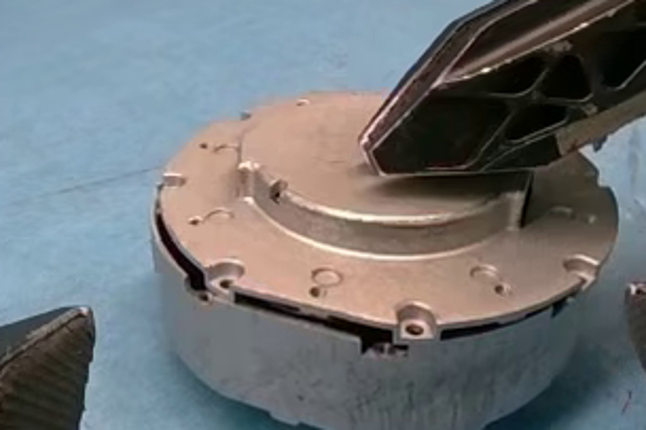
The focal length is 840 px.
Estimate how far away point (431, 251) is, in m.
0.15
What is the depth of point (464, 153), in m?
0.15
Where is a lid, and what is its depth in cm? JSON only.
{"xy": [390, 212], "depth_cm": 15.3}
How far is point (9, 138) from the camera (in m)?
0.28
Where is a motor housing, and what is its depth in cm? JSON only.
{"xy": [344, 371], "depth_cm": 14.9}
